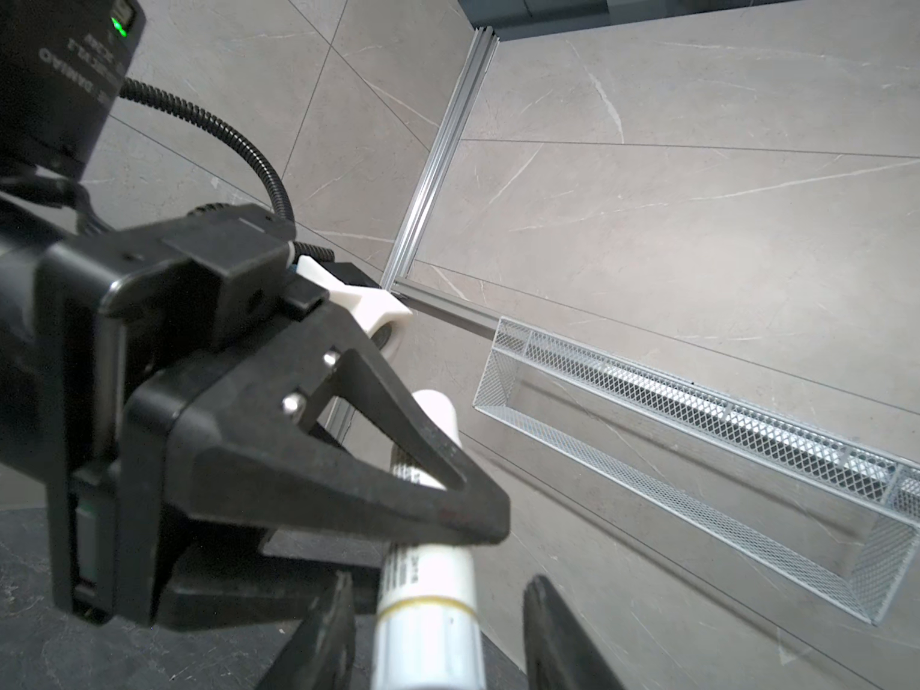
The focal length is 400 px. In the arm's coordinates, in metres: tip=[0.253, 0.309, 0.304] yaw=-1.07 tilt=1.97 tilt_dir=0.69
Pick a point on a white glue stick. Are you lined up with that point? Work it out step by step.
White glue stick: pixel (428, 682)
Where the gripper would land, going straight down: (436, 592)
Error right in the picture ~ 0.002 m
Error up in the picture ~ -0.015 m
Picture right, in the arm's axes = (cos(yaw), sin(yaw)) = (cos(-1.07), sin(-1.07)) = (0.480, -0.877)
Picture up, in the arm's axes = (-sin(yaw), cos(yaw)) = (0.877, 0.480)
Move = error right * picture right + error up * picture up = 0.002 * (0.480, -0.877) + (-0.015) * (0.877, 0.480) = (-0.012, -0.009) m
Target = tip + move = (0.253, 0.309) + (-0.012, -0.009) = (0.241, 0.300) m
Length of the move = sqrt((-0.012)**2 + (-0.009)**2) = 0.015 m
Lined up (within 0.02 m)? 0.015 < 0.02, so yes
